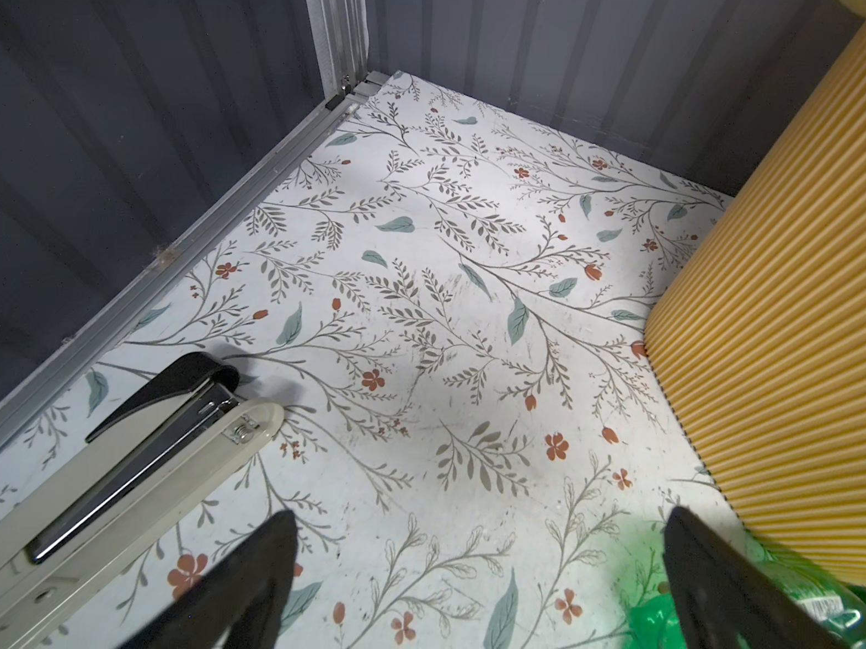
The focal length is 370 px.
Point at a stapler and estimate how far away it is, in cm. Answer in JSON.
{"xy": [182, 434], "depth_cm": 19.3}
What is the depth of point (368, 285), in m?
0.29
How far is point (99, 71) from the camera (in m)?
0.24
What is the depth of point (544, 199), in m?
0.36
